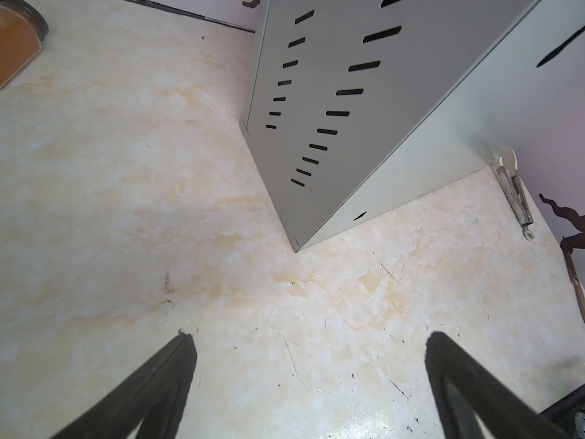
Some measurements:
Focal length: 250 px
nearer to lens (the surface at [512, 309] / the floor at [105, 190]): The floor at [105, 190].
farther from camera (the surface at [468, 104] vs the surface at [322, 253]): The surface at [322, 253].
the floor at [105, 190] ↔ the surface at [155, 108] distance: 13.2 cm.
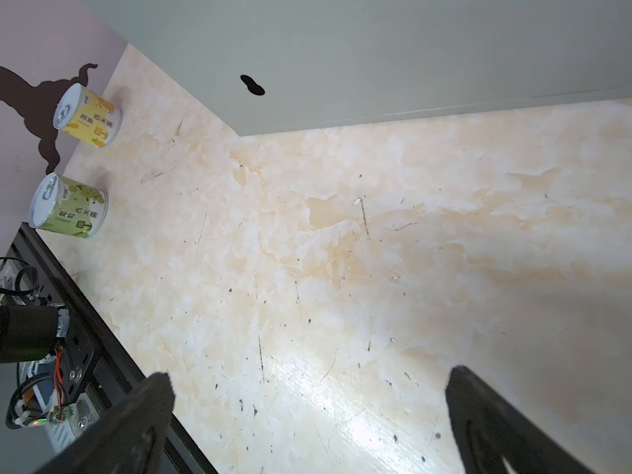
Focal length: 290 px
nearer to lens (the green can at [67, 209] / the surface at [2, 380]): The green can at [67, 209].
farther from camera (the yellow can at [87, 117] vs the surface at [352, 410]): The yellow can at [87, 117].
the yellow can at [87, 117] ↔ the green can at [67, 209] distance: 14.6 cm.
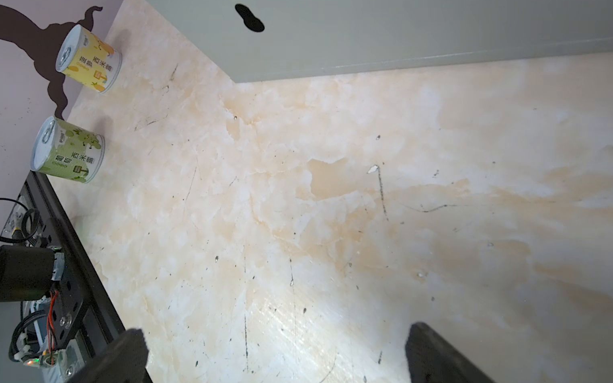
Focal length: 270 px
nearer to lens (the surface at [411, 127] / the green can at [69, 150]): The surface at [411, 127].
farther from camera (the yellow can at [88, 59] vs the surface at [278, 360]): The yellow can at [88, 59].
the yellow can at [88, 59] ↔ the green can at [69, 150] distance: 14.1 cm.
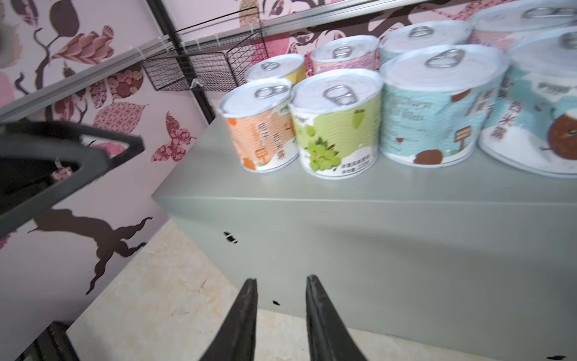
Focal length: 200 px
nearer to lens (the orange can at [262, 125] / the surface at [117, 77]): The orange can at [262, 125].
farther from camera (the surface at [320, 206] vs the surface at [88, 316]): The surface at [88, 316].
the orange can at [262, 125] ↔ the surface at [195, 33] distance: 65.3 cm.
